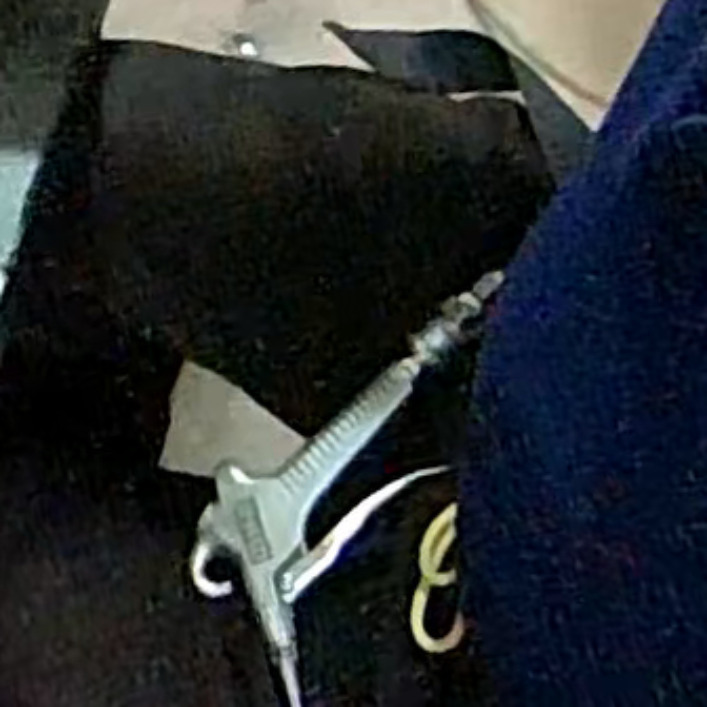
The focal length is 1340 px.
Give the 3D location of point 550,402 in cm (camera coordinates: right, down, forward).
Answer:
(8.0, 2.0, 55.1)

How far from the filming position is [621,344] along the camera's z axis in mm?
552

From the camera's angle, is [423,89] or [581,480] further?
[423,89]

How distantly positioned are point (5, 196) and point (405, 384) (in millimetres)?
187

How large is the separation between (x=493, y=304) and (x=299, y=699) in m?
0.180

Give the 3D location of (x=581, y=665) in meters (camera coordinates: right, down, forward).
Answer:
(0.085, 0.116, 0.511)

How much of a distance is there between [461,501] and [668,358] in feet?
0.332

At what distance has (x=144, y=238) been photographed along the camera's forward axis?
59.1cm

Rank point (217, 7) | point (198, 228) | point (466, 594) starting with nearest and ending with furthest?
point (466, 594) → point (198, 228) → point (217, 7)

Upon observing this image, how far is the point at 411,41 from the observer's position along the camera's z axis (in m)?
0.642

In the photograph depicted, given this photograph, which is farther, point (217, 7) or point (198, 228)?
point (217, 7)

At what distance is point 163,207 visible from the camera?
0.590 m

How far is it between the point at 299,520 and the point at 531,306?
5.18 inches

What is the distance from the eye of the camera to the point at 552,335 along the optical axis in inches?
22.05

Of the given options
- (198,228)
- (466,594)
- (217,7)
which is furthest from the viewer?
(217,7)

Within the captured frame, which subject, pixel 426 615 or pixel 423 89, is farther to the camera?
pixel 423 89

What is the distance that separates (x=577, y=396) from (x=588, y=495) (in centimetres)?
4.1

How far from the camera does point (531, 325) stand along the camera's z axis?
0.562m

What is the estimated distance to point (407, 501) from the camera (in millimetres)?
555

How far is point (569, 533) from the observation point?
1.746ft

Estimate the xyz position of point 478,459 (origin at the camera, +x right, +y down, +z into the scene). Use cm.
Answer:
(5.1, 4.3, 55.3)

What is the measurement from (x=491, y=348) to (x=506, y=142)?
9.8cm

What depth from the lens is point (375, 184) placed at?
1.958ft
